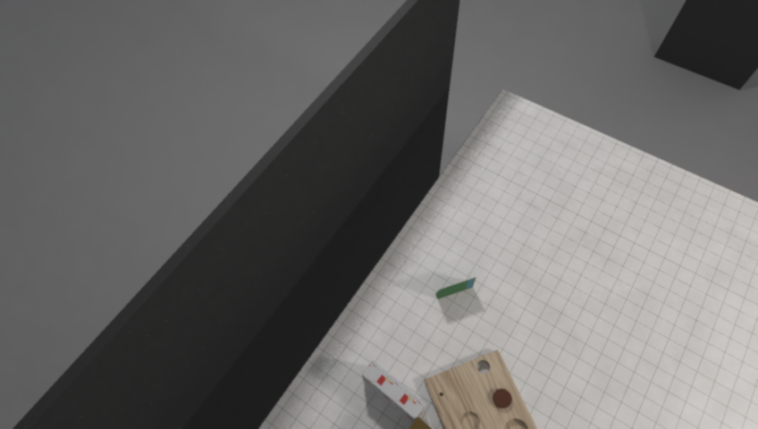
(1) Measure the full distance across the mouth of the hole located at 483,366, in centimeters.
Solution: 3
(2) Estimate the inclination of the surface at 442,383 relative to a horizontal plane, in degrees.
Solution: 0
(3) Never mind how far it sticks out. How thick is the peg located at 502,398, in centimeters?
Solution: 4
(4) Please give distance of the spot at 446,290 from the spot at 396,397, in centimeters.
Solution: 24
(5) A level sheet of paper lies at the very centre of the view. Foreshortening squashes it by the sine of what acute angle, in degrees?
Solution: 61
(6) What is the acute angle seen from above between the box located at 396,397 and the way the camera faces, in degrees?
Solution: 47
